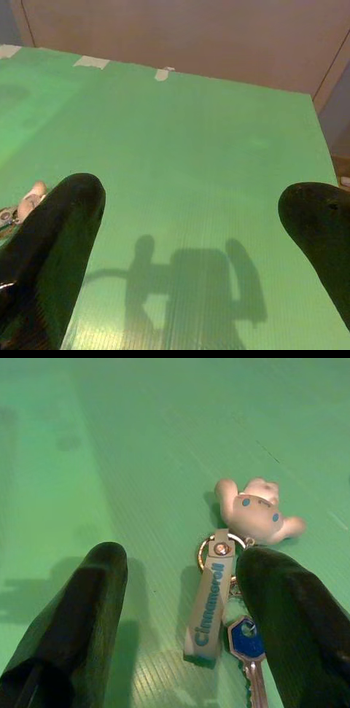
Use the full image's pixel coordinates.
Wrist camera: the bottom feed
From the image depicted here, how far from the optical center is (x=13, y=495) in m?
0.184

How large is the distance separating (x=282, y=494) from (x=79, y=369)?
0.713 ft

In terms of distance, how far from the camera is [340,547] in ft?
0.570

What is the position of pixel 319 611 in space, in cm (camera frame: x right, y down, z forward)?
(3.1, 1.7, 6.6)

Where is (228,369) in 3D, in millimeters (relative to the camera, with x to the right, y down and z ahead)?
(51, -155, 284)

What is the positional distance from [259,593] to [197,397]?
0.706 feet

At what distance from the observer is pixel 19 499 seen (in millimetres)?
183

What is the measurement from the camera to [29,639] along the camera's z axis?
63mm

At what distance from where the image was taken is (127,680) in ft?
0.417

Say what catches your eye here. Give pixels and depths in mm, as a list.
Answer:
- keys (247, 646): 131 mm

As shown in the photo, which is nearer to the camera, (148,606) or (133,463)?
(148,606)

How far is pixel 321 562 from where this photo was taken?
167mm

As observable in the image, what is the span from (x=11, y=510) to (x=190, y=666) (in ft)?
0.449

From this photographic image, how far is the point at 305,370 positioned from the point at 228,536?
23.1cm

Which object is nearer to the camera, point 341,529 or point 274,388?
point 341,529

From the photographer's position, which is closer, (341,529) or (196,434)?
(341,529)

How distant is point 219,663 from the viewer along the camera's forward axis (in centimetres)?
13.2

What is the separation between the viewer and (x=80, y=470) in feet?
0.654
